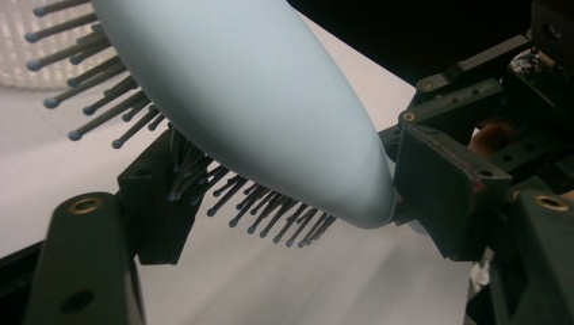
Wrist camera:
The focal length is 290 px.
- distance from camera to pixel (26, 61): 0.187 m
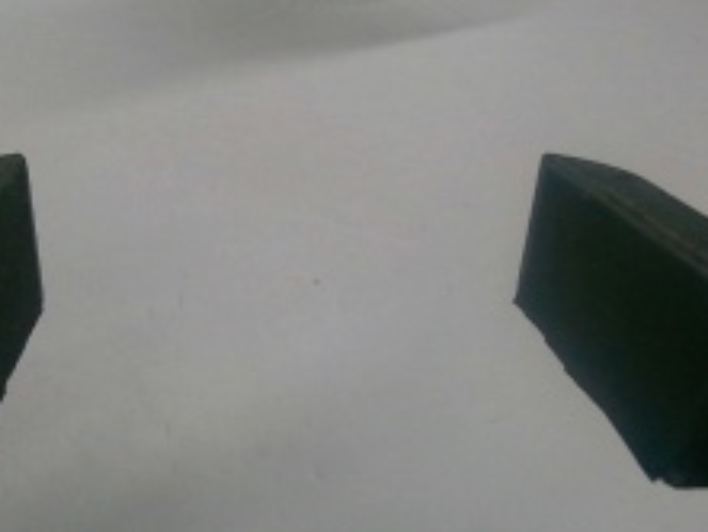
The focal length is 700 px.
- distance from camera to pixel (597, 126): 0.322 m
